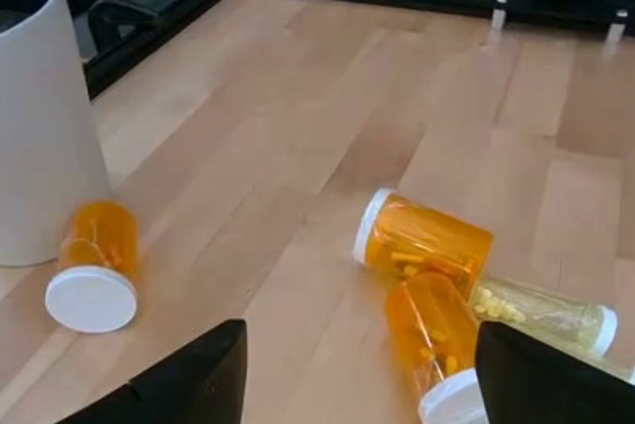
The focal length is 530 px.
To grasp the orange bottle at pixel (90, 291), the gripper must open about 4cm.
